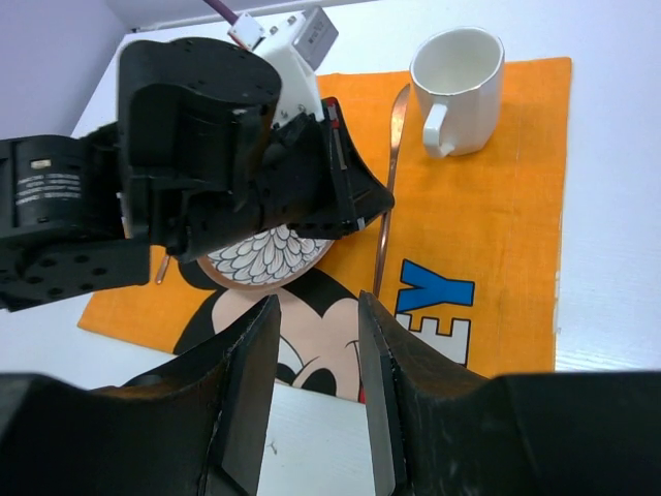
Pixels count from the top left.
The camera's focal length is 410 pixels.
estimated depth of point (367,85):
54.4 cm
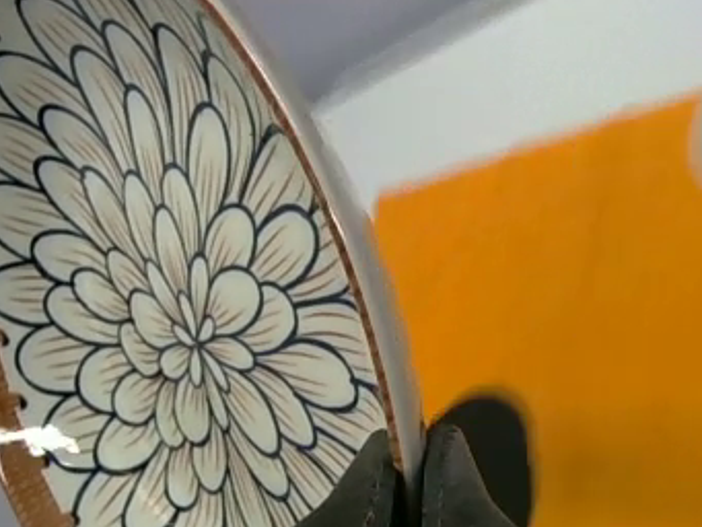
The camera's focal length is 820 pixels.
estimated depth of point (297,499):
19.6 cm
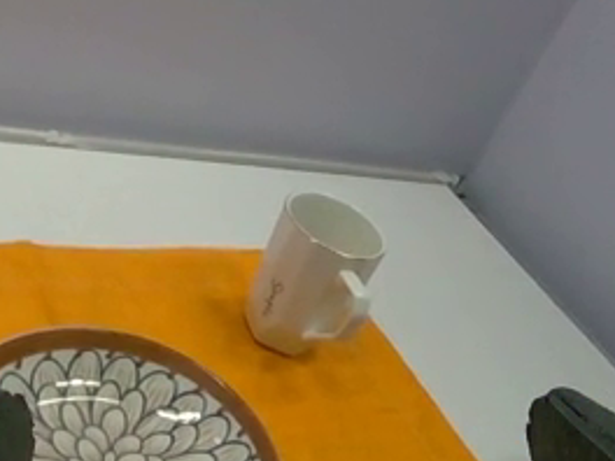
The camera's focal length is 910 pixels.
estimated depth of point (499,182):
115.8 cm
